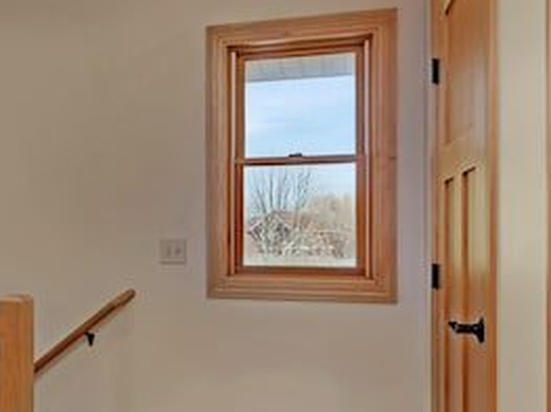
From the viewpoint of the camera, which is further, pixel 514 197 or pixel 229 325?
pixel 229 325

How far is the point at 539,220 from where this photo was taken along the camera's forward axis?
4.28ft

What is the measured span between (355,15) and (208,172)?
874 millimetres

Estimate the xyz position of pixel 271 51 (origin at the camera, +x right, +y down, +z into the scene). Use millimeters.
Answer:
(-42, -679, 2854)

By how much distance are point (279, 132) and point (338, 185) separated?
1.12 feet

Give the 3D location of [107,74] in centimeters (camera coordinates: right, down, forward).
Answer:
(-78, -62, 283)

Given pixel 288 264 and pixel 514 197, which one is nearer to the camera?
pixel 514 197

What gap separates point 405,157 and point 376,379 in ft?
2.99

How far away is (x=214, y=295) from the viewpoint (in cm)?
274

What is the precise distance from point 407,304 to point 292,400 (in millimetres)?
617

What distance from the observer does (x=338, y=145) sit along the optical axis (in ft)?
9.33

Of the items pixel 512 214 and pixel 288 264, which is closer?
pixel 512 214

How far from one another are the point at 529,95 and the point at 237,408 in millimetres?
1837

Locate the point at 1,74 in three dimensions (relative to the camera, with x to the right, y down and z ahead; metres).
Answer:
(-1.34, -0.66, 2.86)

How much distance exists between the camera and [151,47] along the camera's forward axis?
9.24 feet

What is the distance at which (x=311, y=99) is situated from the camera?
2878mm

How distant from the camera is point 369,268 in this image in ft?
9.07

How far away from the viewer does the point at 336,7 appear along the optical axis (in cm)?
278

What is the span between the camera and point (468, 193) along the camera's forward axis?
1948mm

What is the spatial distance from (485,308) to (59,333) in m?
1.88

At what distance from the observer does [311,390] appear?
271 centimetres
